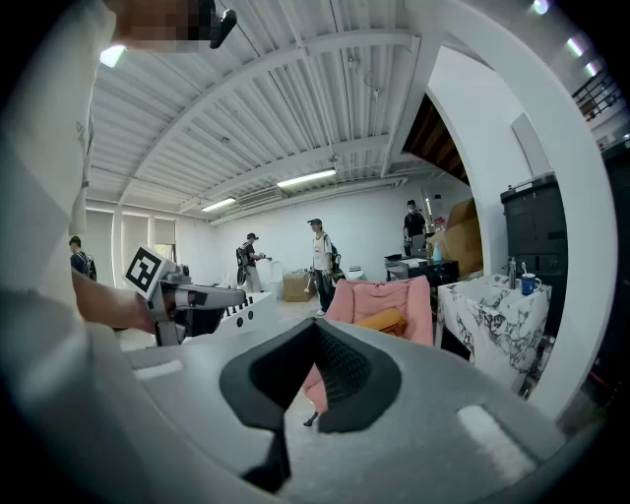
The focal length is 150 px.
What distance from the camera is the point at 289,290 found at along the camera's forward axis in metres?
3.35

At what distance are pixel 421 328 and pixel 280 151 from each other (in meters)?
3.01

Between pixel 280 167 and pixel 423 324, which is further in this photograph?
pixel 280 167

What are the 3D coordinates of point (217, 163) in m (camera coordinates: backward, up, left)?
(-2.272, 1.529, 1.831)

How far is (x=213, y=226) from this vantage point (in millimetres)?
4685

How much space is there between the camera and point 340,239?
378.4cm

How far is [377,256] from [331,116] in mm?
3095

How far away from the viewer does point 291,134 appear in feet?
6.60

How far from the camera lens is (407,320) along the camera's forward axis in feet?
2.41

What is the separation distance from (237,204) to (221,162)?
1.69 m

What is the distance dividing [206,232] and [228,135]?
3801 millimetres

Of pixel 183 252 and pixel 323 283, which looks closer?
pixel 323 283

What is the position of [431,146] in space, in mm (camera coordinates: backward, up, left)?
(-1796, 1641, -1917)

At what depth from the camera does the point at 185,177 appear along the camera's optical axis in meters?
2.33

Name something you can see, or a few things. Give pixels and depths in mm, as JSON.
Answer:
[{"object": "chair", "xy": [394, 292], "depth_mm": 875}, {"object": "orange pillow", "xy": [385, 320], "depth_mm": 722}]

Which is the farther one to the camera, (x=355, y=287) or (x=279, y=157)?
(x=279, y=157)

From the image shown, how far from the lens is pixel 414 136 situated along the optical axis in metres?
1.83

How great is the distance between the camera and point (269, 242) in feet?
13.86
